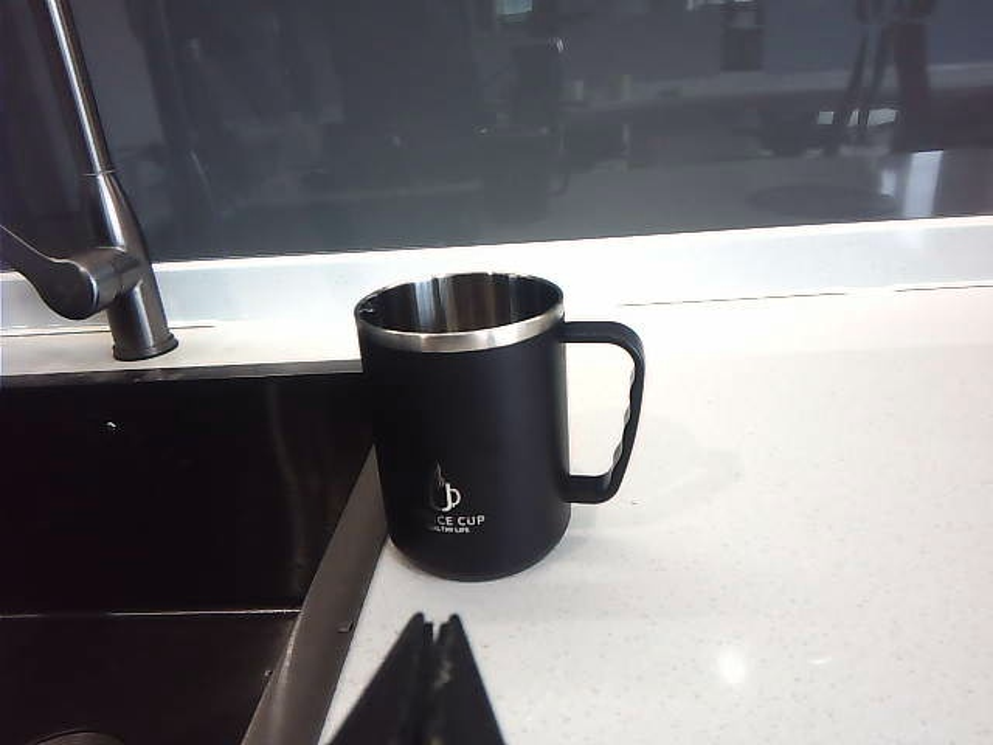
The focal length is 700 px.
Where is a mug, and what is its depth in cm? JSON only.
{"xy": [463, 349], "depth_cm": 24.5}
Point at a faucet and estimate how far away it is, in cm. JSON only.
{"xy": [104, 278], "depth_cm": 50.5}
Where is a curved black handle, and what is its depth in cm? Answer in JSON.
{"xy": [591, 489], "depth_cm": 29.8}
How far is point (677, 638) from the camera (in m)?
0.254
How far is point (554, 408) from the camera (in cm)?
27.7
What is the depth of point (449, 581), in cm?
28.9
